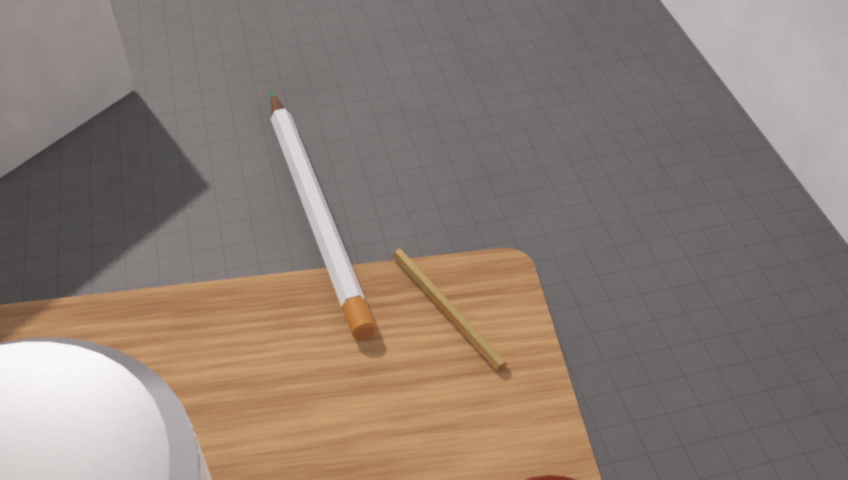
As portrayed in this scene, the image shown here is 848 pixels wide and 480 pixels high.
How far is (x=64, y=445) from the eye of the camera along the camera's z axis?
14.9 cm

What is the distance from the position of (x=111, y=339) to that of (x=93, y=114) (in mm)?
125

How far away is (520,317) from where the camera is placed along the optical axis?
12.58 inches

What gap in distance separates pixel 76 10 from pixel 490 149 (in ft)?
0.58

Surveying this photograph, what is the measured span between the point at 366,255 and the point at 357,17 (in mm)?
158

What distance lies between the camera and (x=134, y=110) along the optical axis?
39.7 centimetres

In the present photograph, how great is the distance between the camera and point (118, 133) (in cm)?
38.7

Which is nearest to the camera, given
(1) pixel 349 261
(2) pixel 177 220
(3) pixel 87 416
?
(3) pixel 87 416

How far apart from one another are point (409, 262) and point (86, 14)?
0.555 ft

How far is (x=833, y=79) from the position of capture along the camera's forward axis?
0.42 m

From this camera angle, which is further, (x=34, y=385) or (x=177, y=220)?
(x=177, y=220)

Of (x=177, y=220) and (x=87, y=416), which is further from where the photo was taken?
(x=177, y=220)

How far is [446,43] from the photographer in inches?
16.99

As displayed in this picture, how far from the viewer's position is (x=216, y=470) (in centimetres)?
27.9

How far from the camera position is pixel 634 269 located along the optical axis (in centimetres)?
33.7

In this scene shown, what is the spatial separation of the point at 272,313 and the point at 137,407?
0.546 feet

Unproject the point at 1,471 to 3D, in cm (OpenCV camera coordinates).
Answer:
(-6.9, 3.8, 14.6)

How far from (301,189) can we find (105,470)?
215mm

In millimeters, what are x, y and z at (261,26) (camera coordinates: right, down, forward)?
(-80, -105, 440)

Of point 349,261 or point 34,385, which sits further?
point 349,261

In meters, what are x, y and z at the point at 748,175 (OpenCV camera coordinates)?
(0.135, -0.027, 0.371)

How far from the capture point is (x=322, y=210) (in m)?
0.34

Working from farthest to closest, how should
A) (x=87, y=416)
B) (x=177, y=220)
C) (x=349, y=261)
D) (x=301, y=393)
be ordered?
(x=177, y=220)
(x=349, y=261)
(x=301, y=393)
(x=87, y=416)
